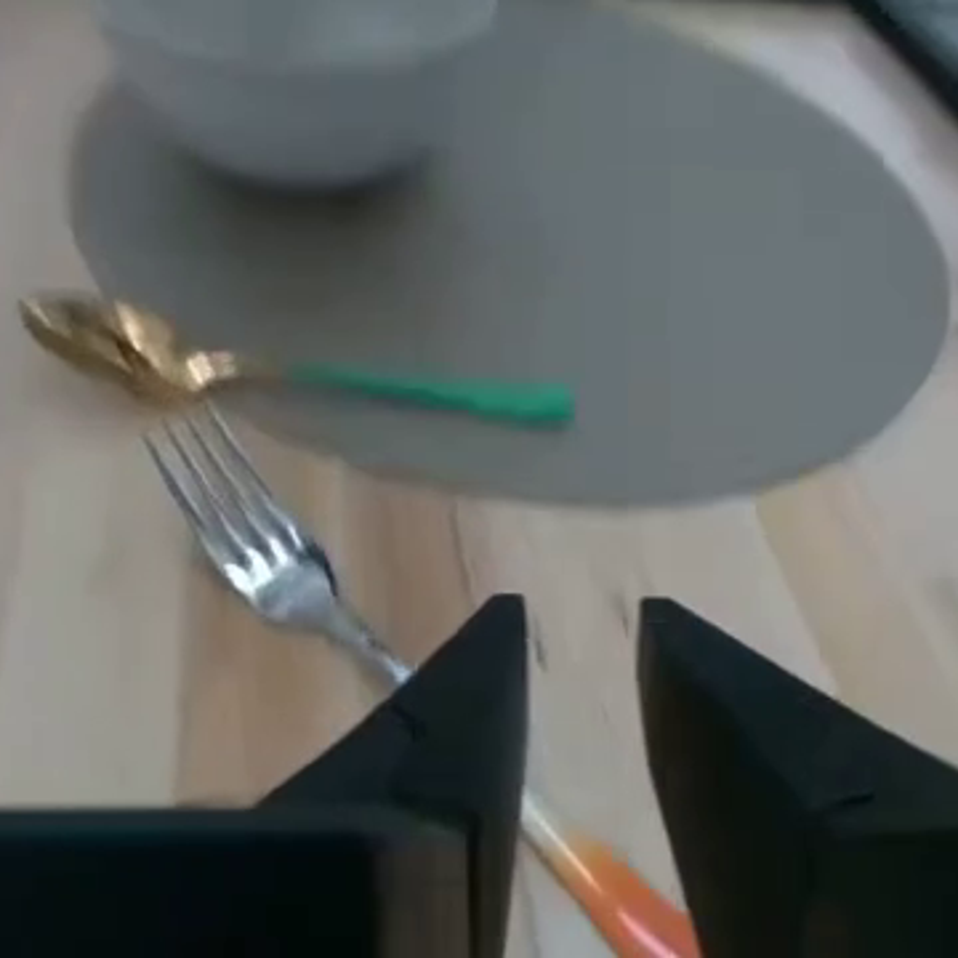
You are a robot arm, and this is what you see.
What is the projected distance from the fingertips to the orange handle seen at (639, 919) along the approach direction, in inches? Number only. 2.2
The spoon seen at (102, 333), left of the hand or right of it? left
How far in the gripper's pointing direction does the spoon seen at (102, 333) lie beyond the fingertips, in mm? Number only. 174
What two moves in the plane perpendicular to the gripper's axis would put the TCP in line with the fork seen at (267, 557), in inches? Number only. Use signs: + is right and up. [-3.0, -1.9]
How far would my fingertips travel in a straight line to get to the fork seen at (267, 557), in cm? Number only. 15.5
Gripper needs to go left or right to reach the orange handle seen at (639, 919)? right
